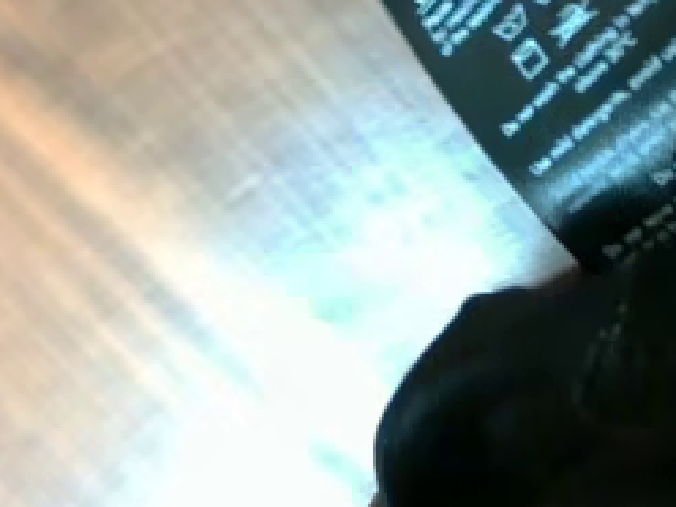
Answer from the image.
I need to know if the surface at (658, 391) is closer than 5 cm to the camera.
=> No.
I'd like to know which is nearer the camera: the surface at (437, 462) or the surface at (14, 382). Tell me briefly.
=> It's the surface at (437, 462).
From the camera, how far is the surface at (115, 407)? Tell me briefly.
=> The camera is 13.6 cm from the surface at (115, 407).
Range to the surface at (489, 412)? Tell me briefly.
=> Roughly 9.4 cm from the viewpoint.
distance from camera to the surface at (391, 173)? Tell me briefly.
=> It's roughly 9.7 cm from the lens.
For this image, determine the depth of the surface at (513, 442). Tell me briefly.
=> 9.4 cm, roughly.
